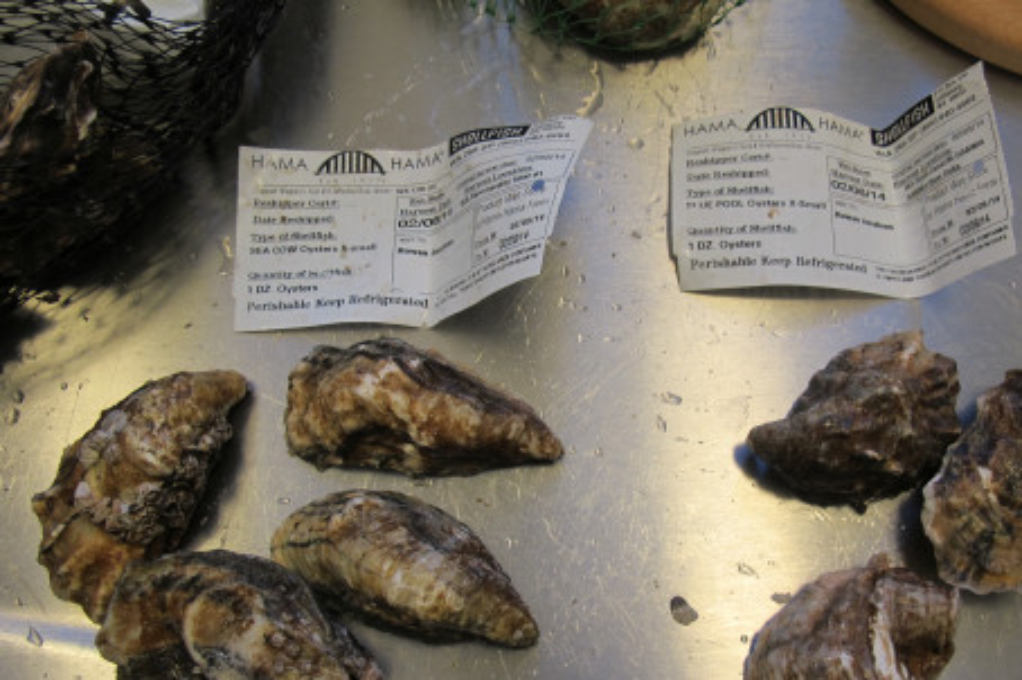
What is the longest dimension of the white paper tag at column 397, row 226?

Roughly 10.5 cm

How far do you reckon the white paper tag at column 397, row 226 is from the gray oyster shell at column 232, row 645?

Roughly 14.1 cm

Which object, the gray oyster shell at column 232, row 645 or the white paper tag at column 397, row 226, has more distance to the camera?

The white paper tag

